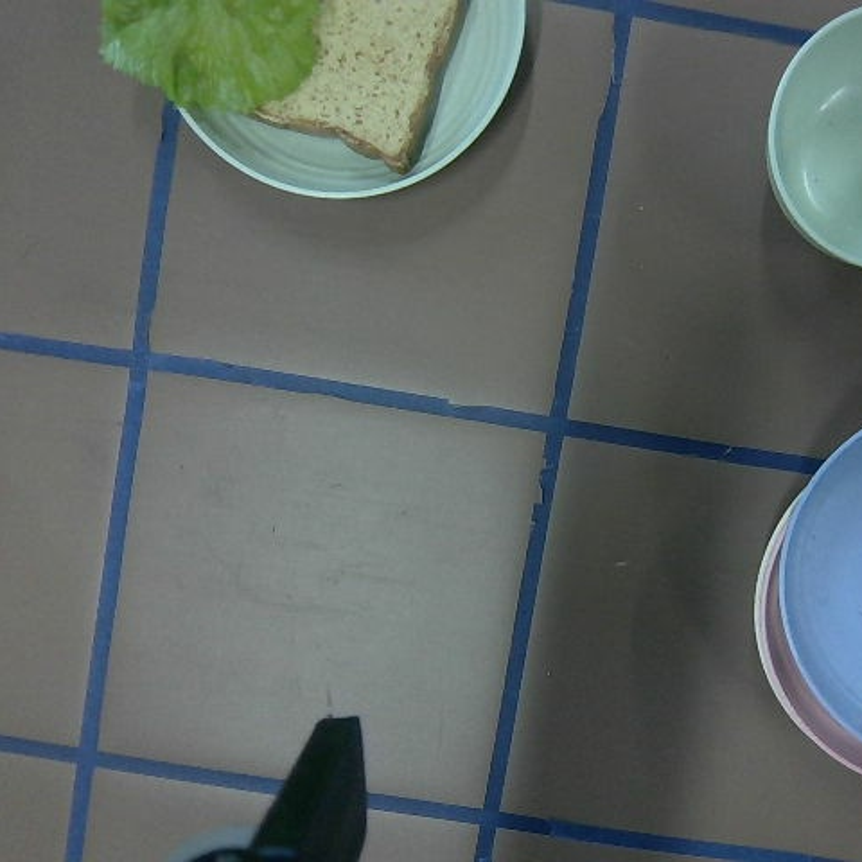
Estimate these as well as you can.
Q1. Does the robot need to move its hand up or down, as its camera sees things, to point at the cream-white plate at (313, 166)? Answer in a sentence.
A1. For the fingers to point right at the cream-white plate, the wrist-cam view says move up.

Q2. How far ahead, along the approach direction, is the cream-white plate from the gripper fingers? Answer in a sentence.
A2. The approach depth from the fingertips to the cream-white plate is about 324 millimetres.

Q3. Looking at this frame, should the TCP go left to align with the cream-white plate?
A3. Yes

